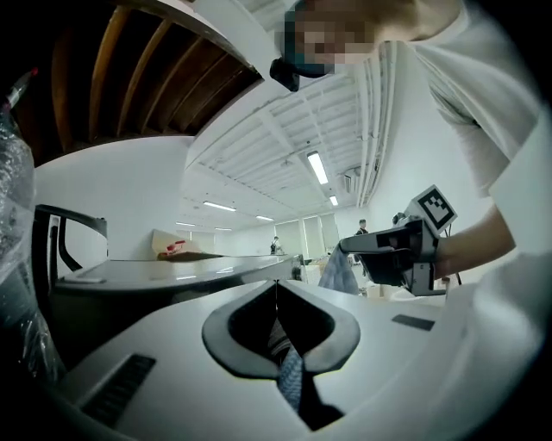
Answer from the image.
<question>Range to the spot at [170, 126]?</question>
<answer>3.8 ft</answer>
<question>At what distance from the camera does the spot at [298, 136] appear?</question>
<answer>6.3 ft</answer>
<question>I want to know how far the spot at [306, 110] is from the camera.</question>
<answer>4.8 ft</answer>
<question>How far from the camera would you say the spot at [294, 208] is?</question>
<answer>17.3 ft</answer>
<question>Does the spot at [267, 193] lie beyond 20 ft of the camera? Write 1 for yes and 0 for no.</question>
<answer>0</answer>
